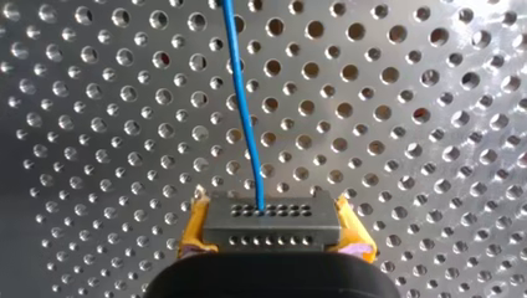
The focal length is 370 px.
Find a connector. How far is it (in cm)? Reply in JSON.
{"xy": [274, 232], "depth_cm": 10.9}
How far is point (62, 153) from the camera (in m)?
0.23
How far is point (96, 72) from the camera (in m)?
0.21
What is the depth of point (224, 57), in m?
0.20
